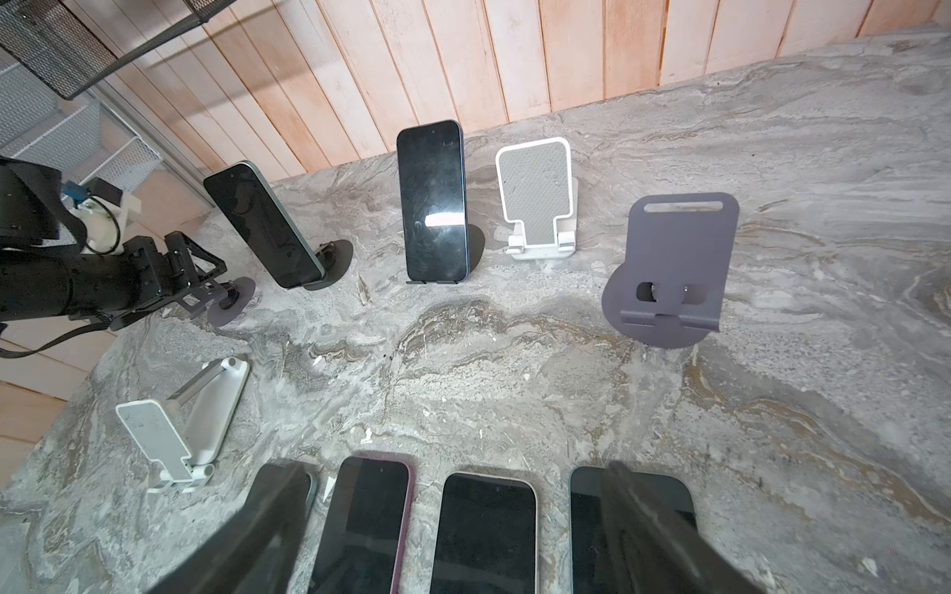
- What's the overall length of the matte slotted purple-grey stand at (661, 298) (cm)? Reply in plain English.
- Measured along its longest side, the matte slotted purple-grey stand at (661, 298) is about 11.3 centimeters.
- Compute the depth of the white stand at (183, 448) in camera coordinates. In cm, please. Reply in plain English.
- The range from the camera to the white stand at (183, 448) is 32.8 centimeters.
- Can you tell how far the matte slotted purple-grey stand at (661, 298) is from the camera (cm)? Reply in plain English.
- The distance between the lens and the matte slotted purple-grey stand at (661, 298) is 23.0 centimeters.
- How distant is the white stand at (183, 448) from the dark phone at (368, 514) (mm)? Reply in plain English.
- The vector from the dark phone at (368, 514) to the white stand at (183, 448) has a length of 211 millimeters.
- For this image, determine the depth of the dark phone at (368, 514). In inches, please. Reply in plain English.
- The distance between the lens and the dark phone at (368, 514) is 10.2 inches.
